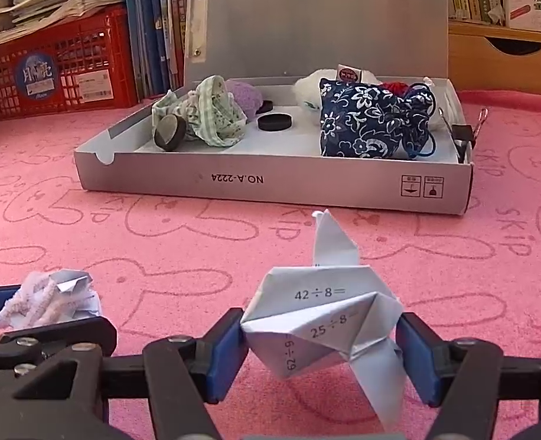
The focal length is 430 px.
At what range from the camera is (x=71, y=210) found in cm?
32.3

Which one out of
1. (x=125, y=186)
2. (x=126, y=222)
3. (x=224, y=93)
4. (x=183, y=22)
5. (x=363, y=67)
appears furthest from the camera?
(x=183, y=22)

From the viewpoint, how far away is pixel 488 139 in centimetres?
36.5

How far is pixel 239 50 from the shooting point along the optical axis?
50.1cm

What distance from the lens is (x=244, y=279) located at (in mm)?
230

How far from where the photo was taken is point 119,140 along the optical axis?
385 millimetres

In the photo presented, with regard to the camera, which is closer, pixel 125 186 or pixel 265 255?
pixel 265 255

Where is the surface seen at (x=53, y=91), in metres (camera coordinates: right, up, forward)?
(-0.346, 0.197, 0.611)

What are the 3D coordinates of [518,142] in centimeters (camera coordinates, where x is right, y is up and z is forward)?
(22.8, 7.3, 35.7)

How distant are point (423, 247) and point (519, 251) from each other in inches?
2.27

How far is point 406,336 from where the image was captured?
12.0cm

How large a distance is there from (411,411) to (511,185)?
0.21 m

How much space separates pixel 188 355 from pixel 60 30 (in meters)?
0.62

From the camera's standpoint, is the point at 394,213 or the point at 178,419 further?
the point at 394,213

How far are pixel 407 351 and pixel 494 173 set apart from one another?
0.803 ft

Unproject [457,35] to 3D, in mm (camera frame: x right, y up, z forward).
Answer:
(209, 213, 440)

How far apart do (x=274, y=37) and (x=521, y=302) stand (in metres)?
0.41

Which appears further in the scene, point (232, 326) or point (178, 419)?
point (232, 326)

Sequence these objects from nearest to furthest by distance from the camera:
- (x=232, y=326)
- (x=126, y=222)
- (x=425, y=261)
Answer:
(x=232, y=326) → (x=425, y=261) → (x=126, y=222)

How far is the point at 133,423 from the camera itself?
0.499 ft

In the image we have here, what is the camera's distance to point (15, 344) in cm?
12.0

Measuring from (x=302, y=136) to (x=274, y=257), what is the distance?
183 mm

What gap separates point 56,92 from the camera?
610 mm
